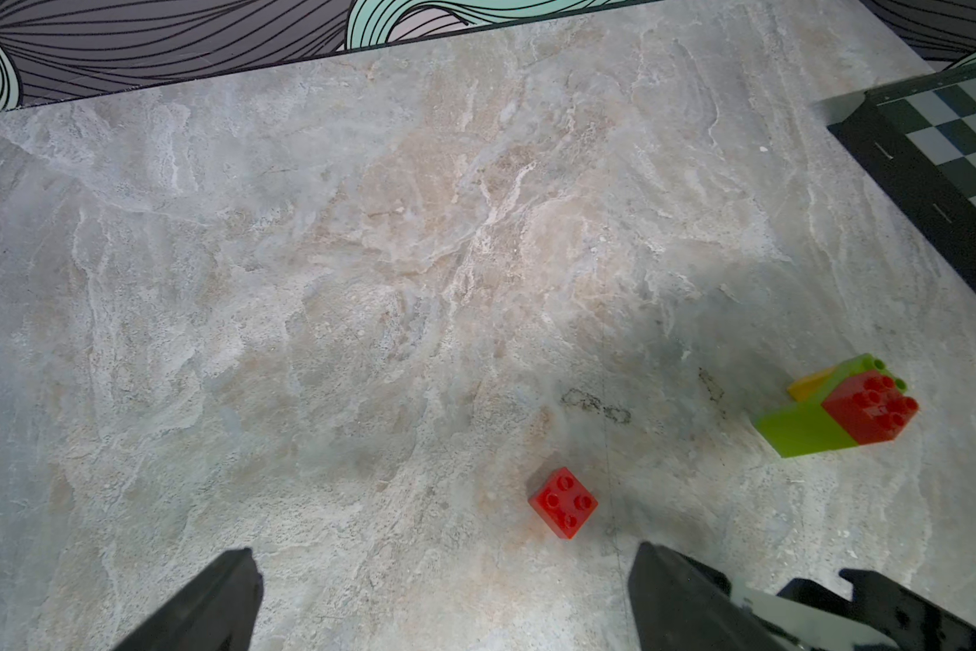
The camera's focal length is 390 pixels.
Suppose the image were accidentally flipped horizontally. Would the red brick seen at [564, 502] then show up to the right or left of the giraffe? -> right
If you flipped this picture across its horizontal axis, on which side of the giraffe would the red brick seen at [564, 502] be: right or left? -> left
